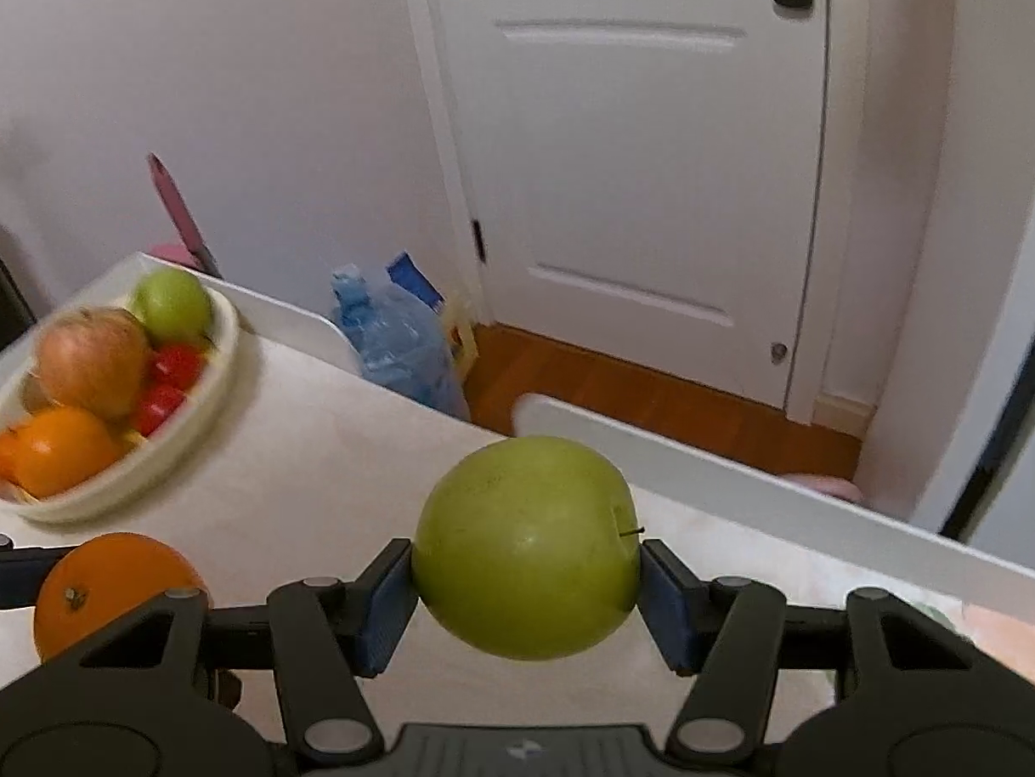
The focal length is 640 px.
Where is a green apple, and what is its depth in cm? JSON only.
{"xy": [527, 547], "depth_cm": 11.2}
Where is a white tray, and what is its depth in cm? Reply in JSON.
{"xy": [938, 550], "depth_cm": 17.9}
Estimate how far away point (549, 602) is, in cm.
11.1
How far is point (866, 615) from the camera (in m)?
0.078
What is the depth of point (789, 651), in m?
0.085
